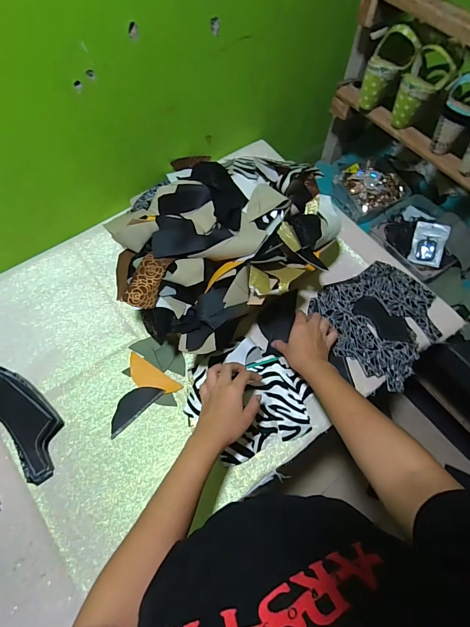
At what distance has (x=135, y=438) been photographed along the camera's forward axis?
556mm

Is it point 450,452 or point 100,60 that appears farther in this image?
point 450,452

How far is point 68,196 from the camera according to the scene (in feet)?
2.105

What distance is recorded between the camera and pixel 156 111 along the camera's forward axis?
2.027 feet

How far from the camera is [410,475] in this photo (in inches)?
13.31

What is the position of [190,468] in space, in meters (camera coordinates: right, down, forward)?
(-0.052, 0.180, 0.399)

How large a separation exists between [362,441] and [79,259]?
612mm

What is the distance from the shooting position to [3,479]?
1.726 feet

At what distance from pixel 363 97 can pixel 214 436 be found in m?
0.727

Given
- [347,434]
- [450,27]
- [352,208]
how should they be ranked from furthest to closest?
1. [352,208]
2. [450,27]
3. [347,434]

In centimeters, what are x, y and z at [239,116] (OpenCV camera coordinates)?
(1.1, -42.8, 74.6)

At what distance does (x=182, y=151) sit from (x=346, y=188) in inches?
17.03

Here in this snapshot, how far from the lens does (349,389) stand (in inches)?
18.30

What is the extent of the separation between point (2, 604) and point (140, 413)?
29.5 centimetres

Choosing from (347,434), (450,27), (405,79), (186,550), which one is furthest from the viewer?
(405,79)

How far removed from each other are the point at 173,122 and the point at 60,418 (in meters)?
0.571

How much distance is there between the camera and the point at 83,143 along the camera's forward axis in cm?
58.2

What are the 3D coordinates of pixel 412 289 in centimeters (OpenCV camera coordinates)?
(34.4, -4.6, 66.1)

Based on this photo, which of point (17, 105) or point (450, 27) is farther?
point (450, 27)

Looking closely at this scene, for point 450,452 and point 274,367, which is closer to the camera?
point 274,367

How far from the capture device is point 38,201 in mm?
624

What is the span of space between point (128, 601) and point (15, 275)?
0.614m

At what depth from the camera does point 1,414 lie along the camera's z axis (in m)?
0.520
